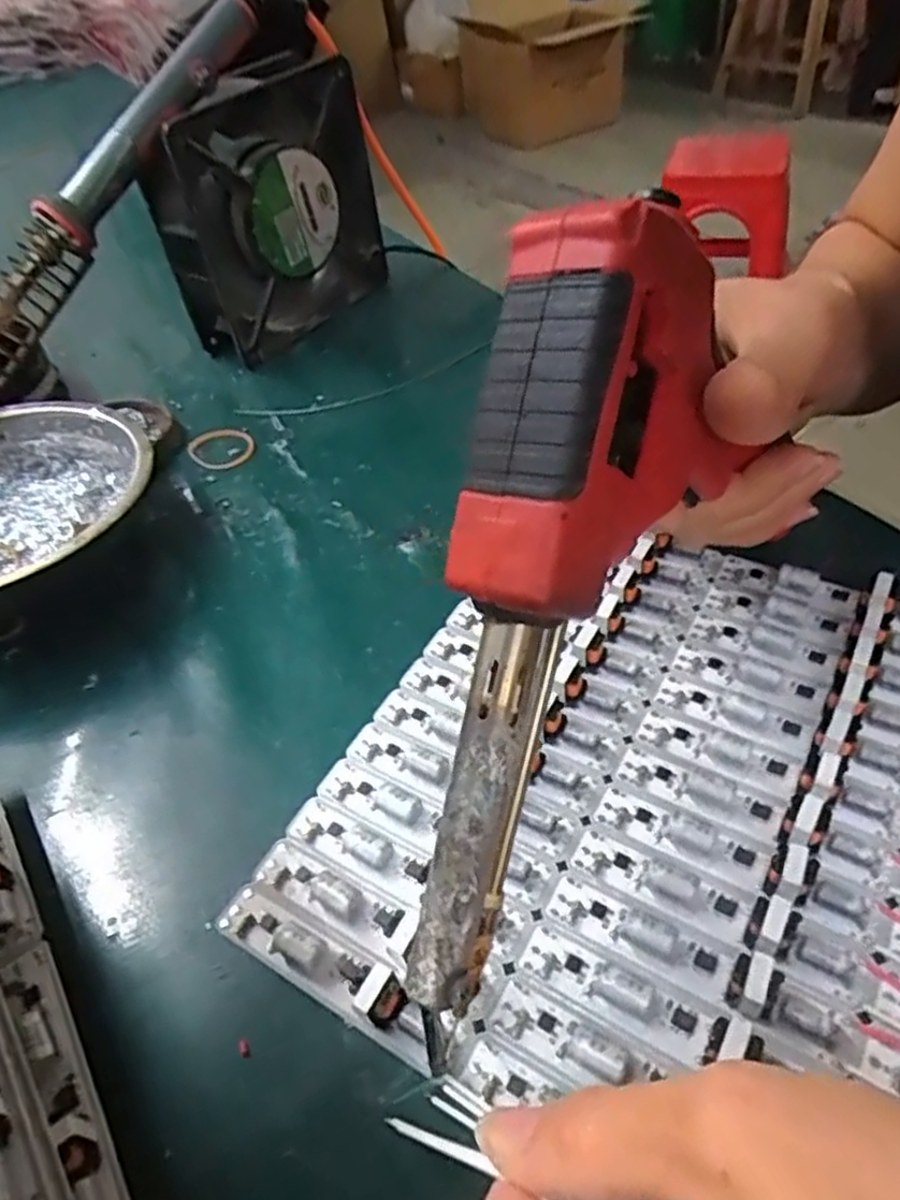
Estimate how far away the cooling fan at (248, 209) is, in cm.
41.1
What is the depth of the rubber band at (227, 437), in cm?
36.9
